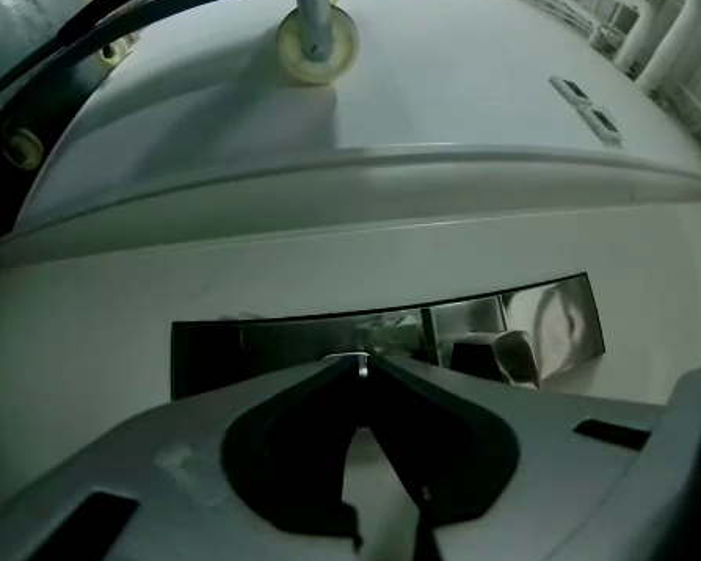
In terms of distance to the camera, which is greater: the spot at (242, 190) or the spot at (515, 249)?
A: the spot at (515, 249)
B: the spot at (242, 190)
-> B
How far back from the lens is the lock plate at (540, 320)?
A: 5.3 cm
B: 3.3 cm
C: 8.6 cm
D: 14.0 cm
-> D
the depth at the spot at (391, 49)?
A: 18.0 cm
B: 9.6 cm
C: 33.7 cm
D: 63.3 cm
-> C
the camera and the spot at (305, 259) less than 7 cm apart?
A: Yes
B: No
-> B
